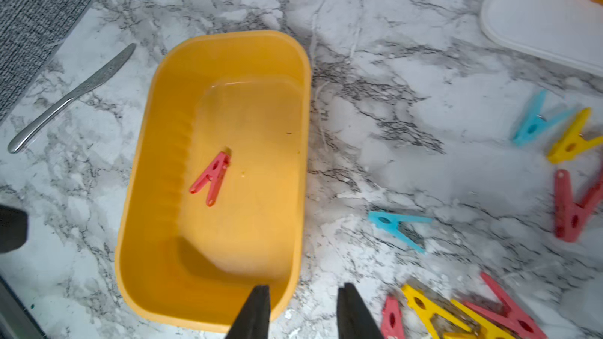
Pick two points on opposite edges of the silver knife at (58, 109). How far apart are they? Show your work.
Actual size: about 22.4 cm
Edge pixels: (8, 151), (135, 47)
Apparent size = sqrt((135 - 8)^2 + (151 - 47)^2) = 164 px
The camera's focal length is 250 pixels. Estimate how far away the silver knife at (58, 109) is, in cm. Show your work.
Depth = focal length * actual size / apparent size = 250 * 22.4 / 164 = 34.1 cm
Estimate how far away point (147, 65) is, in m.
0.350
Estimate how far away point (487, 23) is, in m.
0.260
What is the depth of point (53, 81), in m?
0.378
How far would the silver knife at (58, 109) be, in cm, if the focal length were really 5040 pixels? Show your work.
Depth = focal length * actual size / apparent size = 5040 * 22.4 / 164 = 688.4 cm
